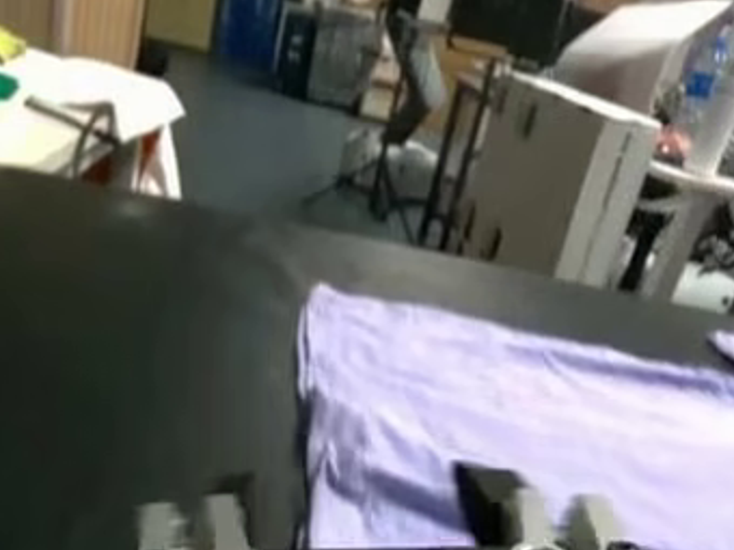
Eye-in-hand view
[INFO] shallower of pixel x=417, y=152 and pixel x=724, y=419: pixel x=724, y=419
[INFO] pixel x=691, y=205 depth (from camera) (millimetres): 1551
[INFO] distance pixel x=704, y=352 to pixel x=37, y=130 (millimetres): 644
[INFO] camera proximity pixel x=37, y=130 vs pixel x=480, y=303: pixel x=480, y=303
